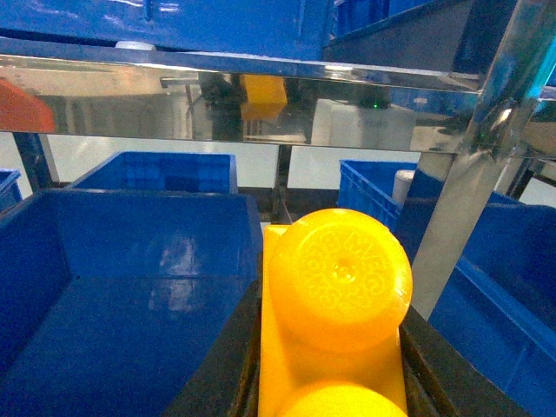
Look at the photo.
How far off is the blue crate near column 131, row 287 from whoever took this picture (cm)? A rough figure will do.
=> 63cm.
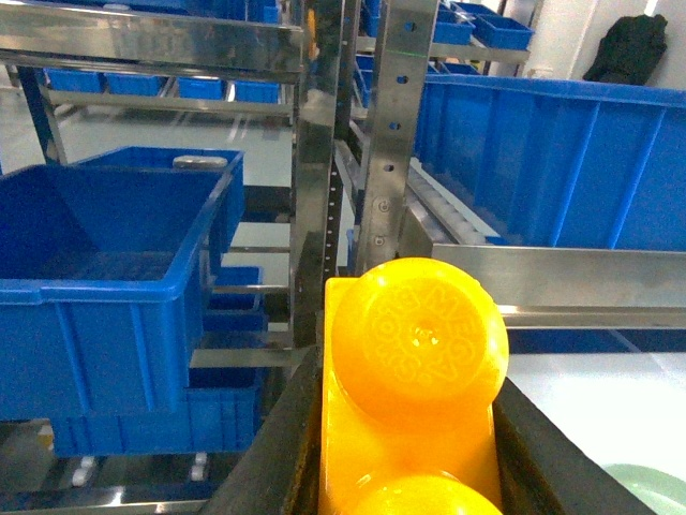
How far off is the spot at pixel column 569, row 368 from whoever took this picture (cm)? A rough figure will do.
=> 56cm.
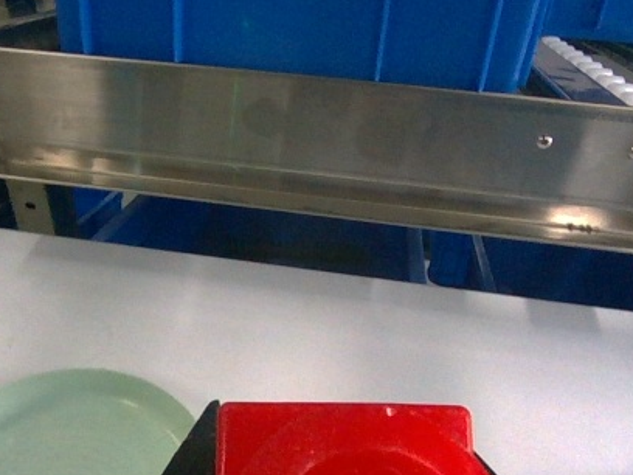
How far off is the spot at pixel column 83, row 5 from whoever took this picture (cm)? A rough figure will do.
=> 41cm.
